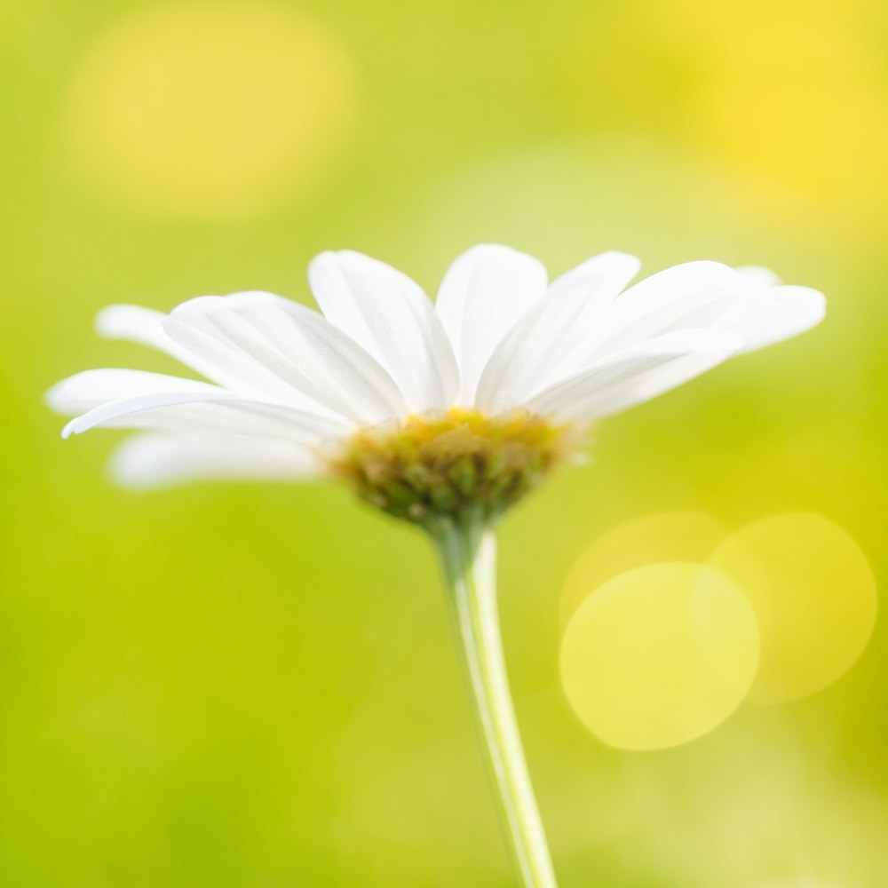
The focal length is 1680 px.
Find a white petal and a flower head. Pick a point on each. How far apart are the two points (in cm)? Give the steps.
White petal: pixel (209, 416), depth ≈ 9.1 cm
Flower head: pixel (420, 373), depth ≈ 8.7 cm
Gap across the image ≈ 1.2 cm
Depth gap = 9.1 − 8.7 = 0.4 cm
Total distance = √(gap across the image² + depth gap²) = √(1.2² + 0.4²) = 1.3 cm
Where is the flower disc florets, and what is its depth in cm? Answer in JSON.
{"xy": [452, 463], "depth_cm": 9.2}
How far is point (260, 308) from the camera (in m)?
0.081
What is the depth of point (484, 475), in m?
0.093
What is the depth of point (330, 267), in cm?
8.3
